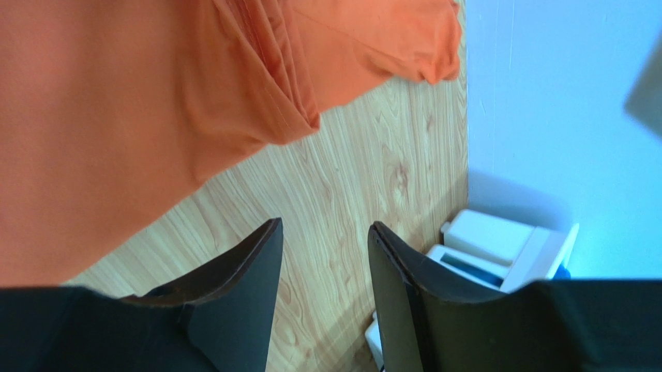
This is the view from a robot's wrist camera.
| tool tip to the cloth near (155, 87) (mm) | 106 |
